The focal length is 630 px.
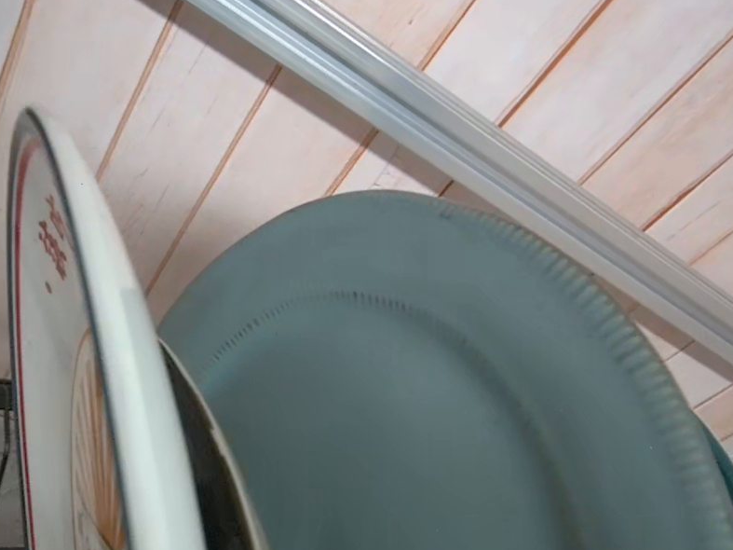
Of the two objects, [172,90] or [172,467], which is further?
[172,90]

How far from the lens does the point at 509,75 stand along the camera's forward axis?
42.8 centimetres

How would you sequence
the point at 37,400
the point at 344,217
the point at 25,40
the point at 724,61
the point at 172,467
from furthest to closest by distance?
the point at 724,61 → the point at 25,40 → the point at 344,217 → the point at 37,400 → the point at 172,467

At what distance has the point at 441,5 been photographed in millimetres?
395

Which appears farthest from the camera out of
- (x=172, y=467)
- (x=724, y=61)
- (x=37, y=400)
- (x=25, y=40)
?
(x=724, y=61)

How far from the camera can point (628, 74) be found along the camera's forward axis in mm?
443

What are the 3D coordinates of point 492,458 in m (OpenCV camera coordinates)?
(0.029, 0.044, 0.166)

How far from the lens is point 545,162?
44.1cm

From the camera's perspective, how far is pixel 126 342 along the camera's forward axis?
72 mm

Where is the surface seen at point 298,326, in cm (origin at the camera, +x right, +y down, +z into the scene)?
(-2.5, 1.7, 21.4)

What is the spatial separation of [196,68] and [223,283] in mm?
193

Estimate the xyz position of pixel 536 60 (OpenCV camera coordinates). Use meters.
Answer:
(0.092, -0.116, 0.425)

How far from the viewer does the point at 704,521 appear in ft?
0.427

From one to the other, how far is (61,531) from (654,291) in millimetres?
426

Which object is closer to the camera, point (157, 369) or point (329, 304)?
point (157, 369)

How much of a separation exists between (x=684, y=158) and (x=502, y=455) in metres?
0.375

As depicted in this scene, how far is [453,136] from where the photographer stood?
1.295 feet

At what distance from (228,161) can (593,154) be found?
239 millimetres

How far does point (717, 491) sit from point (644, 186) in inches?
15.29

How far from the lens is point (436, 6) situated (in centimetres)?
39.4

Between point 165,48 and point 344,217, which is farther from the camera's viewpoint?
point 165,48

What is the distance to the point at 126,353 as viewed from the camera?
7.1 cm

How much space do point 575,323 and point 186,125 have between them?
0.307 m
